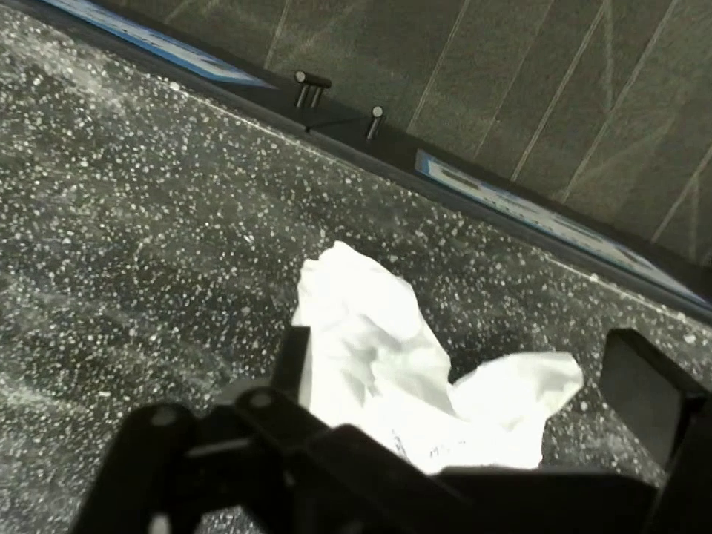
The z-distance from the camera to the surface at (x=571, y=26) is 99.6 cm.
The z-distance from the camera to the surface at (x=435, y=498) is 7.9 cm.
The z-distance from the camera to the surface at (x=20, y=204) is 28.3 cm.
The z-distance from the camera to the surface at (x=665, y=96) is 101.1 cm.
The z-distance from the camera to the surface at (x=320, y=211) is 26.5 cm.
